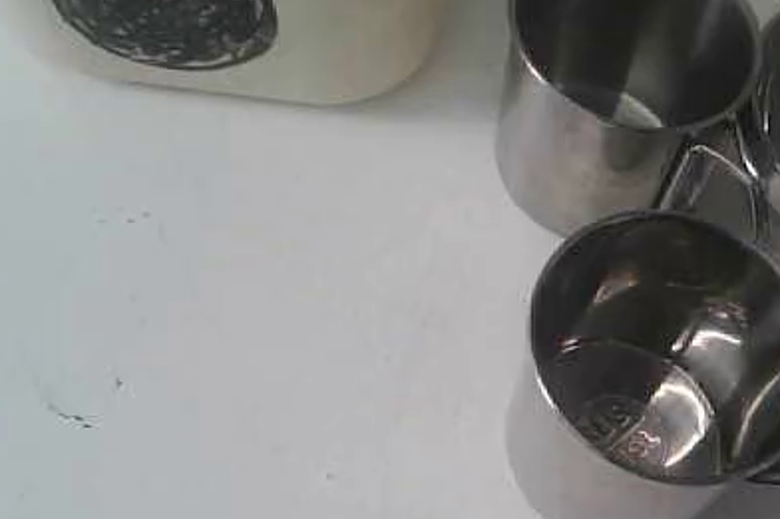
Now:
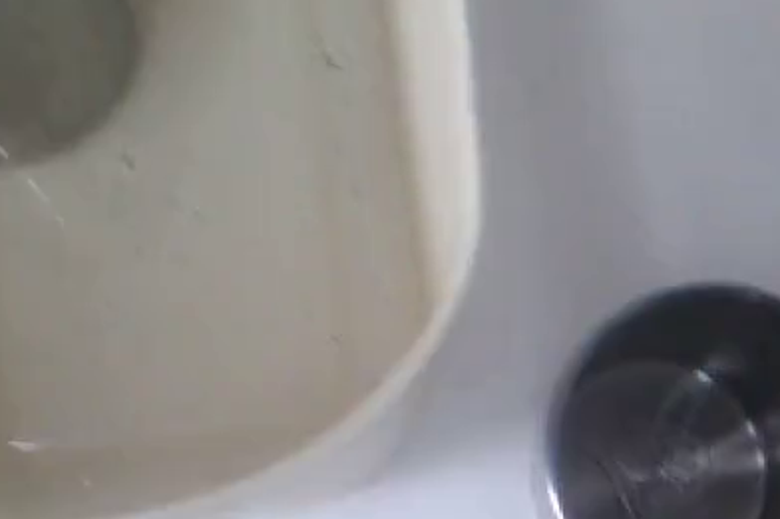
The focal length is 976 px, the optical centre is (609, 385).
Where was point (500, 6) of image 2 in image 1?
out of view
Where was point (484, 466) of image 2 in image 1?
[469, 131]
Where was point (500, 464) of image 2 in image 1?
[481, 133]
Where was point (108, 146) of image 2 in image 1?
out of view
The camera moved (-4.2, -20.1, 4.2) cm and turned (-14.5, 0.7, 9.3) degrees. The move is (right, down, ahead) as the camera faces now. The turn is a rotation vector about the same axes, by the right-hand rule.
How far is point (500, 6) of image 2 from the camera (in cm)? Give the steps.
Same point in image 1: out of view, so can't triangulate
Depth ≈ 33.1 cm
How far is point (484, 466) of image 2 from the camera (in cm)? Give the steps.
Same point in image 1: (469, 131)
Lens distortion: small
With the camera's turn undone = (469, 131) rotated by (14.5, -0.7, -9.3) degrees = (377, -126)
Parallax in y = -126 - 466 = -592 px
Pixels from centre = -126 - 385 = -511 px
Depth = (focal length · move down - pixels from centre · move ahead) / parallax = (976 · (-20.1) - (-511) · 4.2) / (-592) = (-19617.6 - (-2146.2)) / (-592) = -17471.4 / (-592) = 29.5 cm
